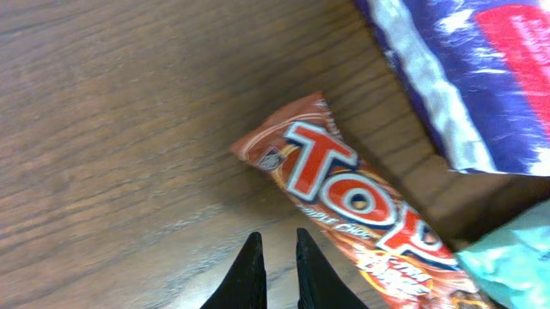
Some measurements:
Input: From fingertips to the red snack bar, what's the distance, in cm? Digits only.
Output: 5.3
